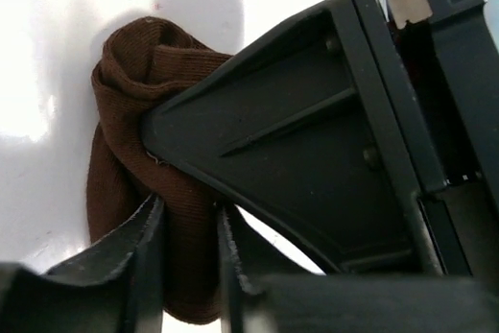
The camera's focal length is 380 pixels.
Could you tell me how far to the left or right the dark brown knitted sock located at (x=152, y=60) is from the fingers?
Roughly 1.6 cm to the left.
How far forward must the end effector still travel before its fingertips draw even with the dark brown knitted sock located at (x=152, y=60)?
Close to 3.2 cm.
